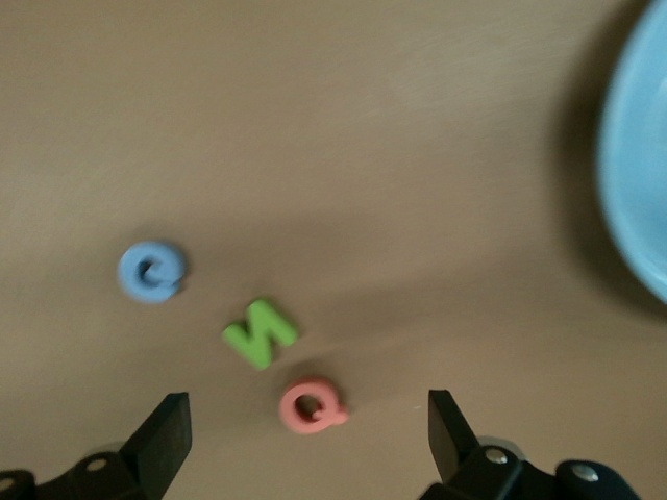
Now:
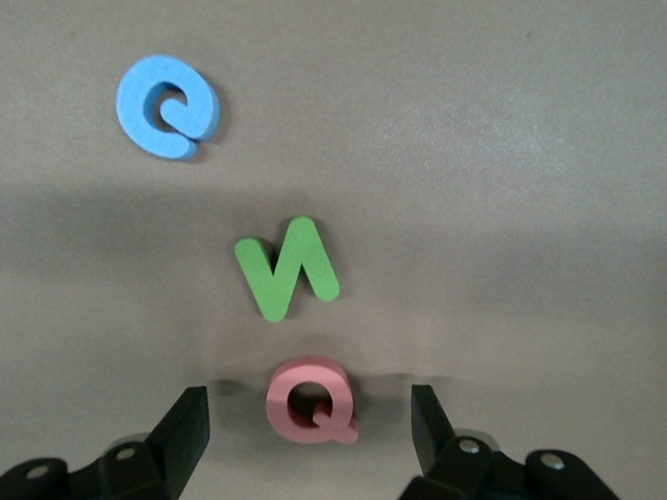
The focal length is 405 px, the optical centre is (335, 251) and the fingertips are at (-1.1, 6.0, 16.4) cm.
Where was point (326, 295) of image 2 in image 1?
[289, 340]
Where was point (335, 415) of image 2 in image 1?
[328, 408]
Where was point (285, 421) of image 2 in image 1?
[297, 423]
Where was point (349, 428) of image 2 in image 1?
[340, 412]
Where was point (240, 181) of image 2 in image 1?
[213, 296]
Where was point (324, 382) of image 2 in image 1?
[313, 392]
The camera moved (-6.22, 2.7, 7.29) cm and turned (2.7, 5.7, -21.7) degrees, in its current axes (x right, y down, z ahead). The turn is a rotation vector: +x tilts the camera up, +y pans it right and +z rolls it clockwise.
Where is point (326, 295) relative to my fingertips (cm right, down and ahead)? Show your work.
In image 1: (289, 340)
Lens distortion: small
With the camera's turn undone = (289, 340) rotated by (-2.7, -5.7, 21.7) degrees = (213, 330)
Parallax in x = 213 − 326 = -113 px
Pixels from centre = 213 − 335 = -122 px
Depth = (focal length × move right − pixels from centre × move ahead) ÷ parallax = (405 × (-6.22) − (-122) × 7.29) ÷ (-113) = (-2519.1 − (-889.38)) ÷ (-113) = -1629.72 ÷ (-113) = 14.4 cm
Right of the camera = (x − centre x) × depth ÷ focal length = (326 − 335) × 14.4 ÷ 405 = -0.3 cm
Down from the camera = (y − centre y) × depth ÷ focal length = (295 − 251) × 14.4 ÷ 405 = 1.6 cm
Offset = (right, down, depth) − fingertips = (-0.3, 1.6, 14.4) − (-1.1, 6.0, 16.4) = (0.8, -4.4, -2.0) cm
Between the fingers? no
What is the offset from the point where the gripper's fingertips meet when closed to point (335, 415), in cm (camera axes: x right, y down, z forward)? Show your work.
In image 1: (328, 408)
Lens distortion: small
With the camera's turn undone = (328, 408) rotated by (-2.7, -5.7, 21.7) degrees = (225, 410)
Parallax in x = 225 − 335 = -110 px
Pixels from centre = 225 − 335 = -110 px
Depth = (focal length × move right − pixels from centre × move ahead) ÷ parallax = (405 × (-6.22) − (-110) × 7.29) ÷ (-110) = (-2519.1 − (-801.9)) ÷ (-110) = -1717.2 ÷ (-110) = 15.6 cm
Right of the camera = (x − centre x) × depth ÷ focal length = (335 − 335) × 15.6 ÷ 405 = 0.0 cm
Down from the camera = (y − centre y) × depth ÷ focal length = (415 − 251) × 15.6 ÷ 405 = 6.3 cm
Offset = (right, down, depth) − fingertips = (0.0, 6.3, 15.6) − (-1.1, 6.0, 16.4) = (1.1, 0.3, -0.8) cm
Between the fingers? yes
